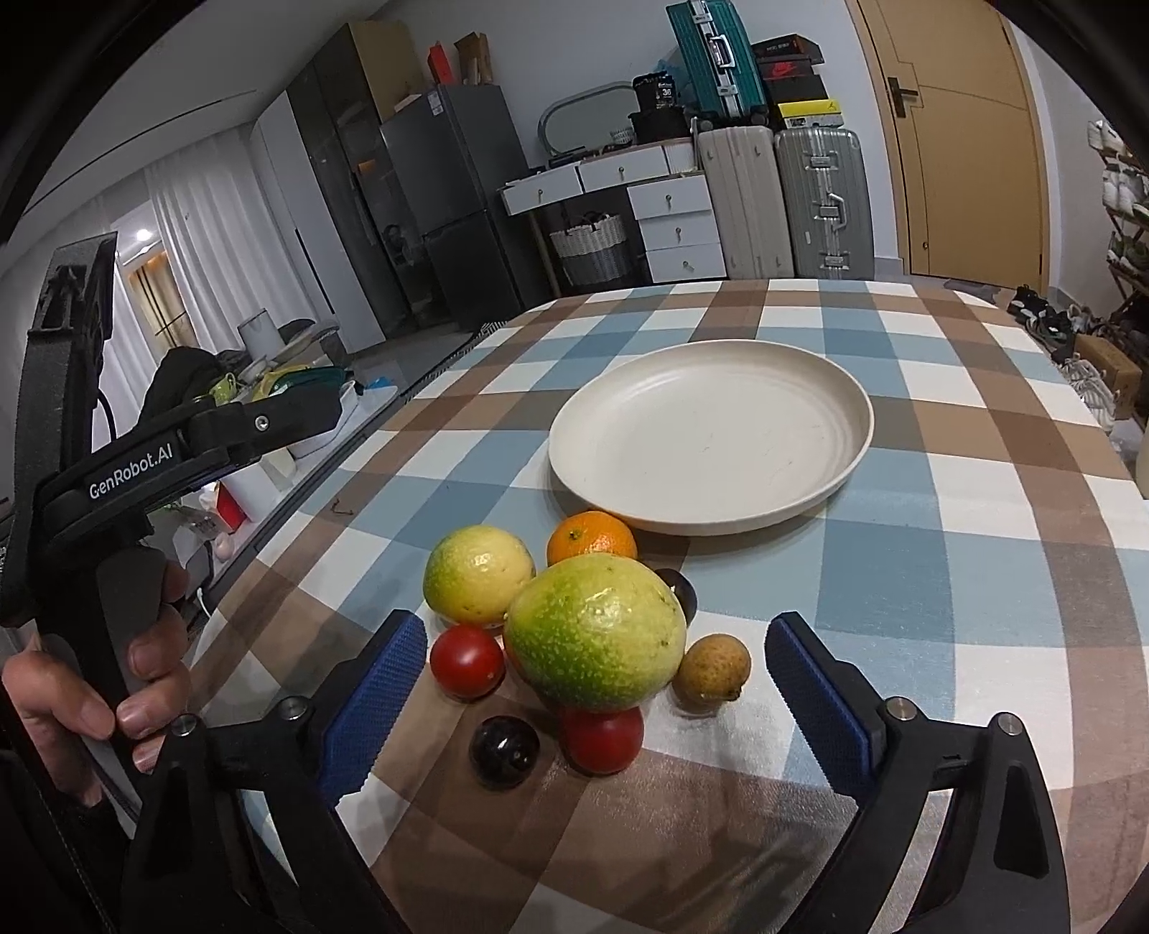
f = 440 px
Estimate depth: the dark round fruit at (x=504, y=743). roughly 13.7 centimetres
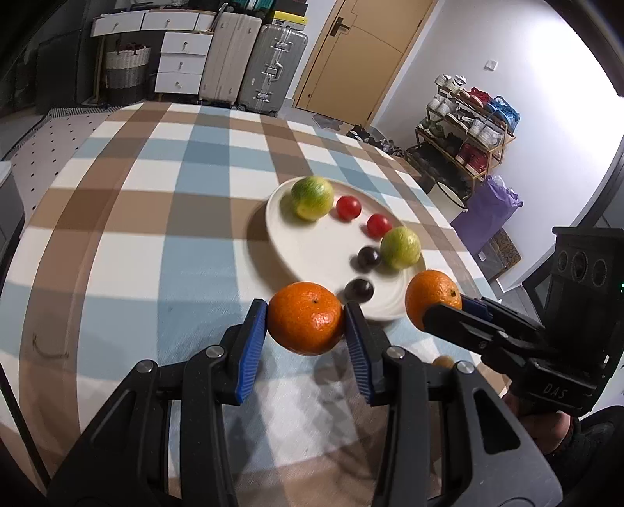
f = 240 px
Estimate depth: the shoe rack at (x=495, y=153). roughly 112.9 centimetres
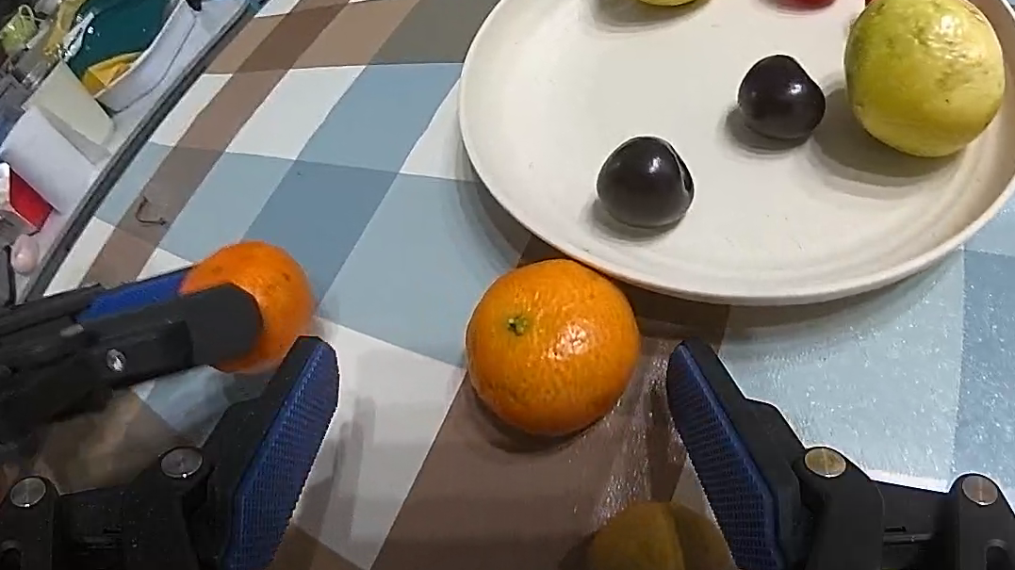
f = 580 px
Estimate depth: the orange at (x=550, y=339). roughly 11.9 centimetres
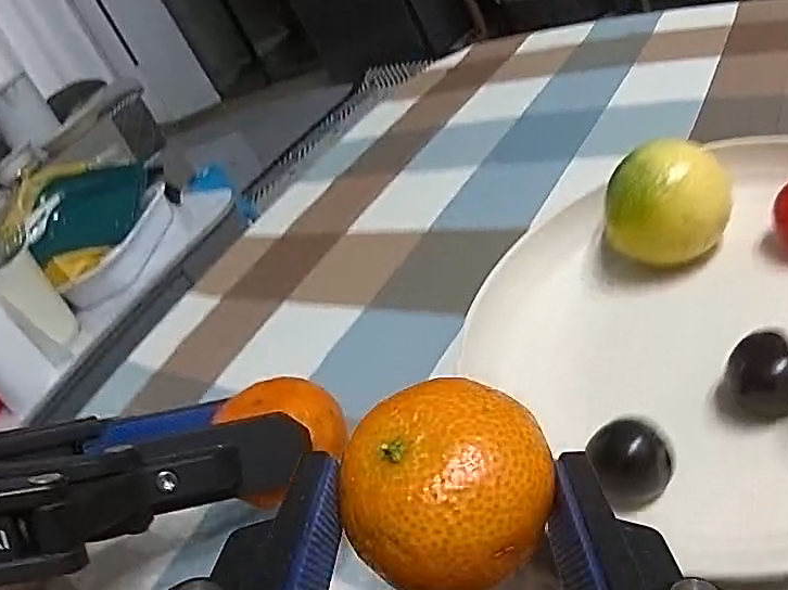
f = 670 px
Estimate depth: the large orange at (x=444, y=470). roughly 10.4 centimetres
